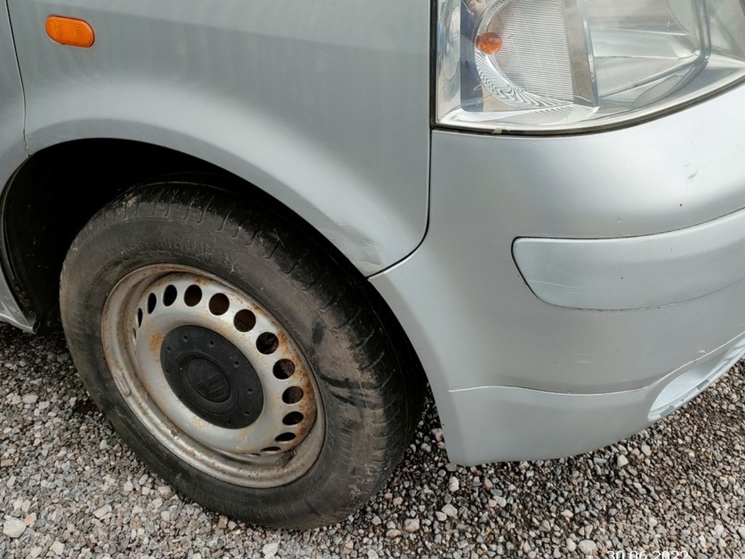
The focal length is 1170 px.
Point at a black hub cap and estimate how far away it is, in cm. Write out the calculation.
Position in the image: (211, 377)
Opposite edges: (168, 333), (254, 419)
Apparent size = √((254 − 168)² + (419 − 333)²) = 122 px
Actual size ≈ 20.1 cm
Distance from the camera = focal length × actual size ÷ apparent size = 1170 × 20.1 ÷ 122 = 192.8 cm
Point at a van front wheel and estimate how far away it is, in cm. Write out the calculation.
Position in the image: (238, 353)
Opposite edges: (88, 223), (383, 481)
Apparent size = √((383 − 88)² + (481 − 223)²) = 392 px
Actual size ≈ 62.5 cm
Distance from the camera = focal length × actual size ÷ apparent size = 1170 × 62.5 ÷ 392 = 186.5 cm
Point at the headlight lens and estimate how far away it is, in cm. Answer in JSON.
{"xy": [586, 46], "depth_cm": 153.8}
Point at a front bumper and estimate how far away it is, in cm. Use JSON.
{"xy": [630, 224], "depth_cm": 153.1}
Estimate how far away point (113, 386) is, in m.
2.032
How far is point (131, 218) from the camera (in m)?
1.810
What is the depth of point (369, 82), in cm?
155.4
